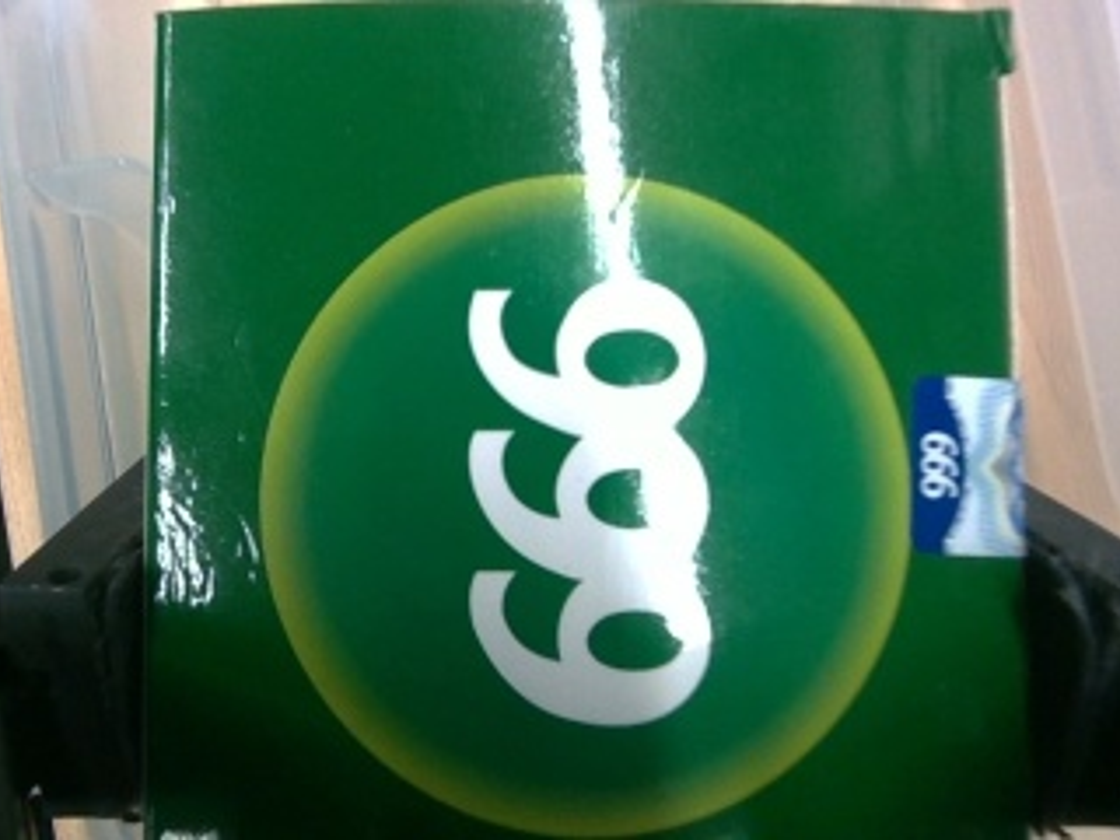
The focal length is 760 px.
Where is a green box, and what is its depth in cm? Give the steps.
Location: (582, 491)
Endpoints: (152, 421), (1013, 421)
Size in pixels = 1013 - 152 = 861 px
Physical size ≈ 7.2 cm
Distance from the camera = focal length × physical size / size in pixels = 760 × 7.2 / 861 = 6.4 cm
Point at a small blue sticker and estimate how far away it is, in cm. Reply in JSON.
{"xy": [971, 418], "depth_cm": 6.3}
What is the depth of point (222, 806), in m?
0.063
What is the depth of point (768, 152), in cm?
6.3
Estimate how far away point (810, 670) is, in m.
0.063
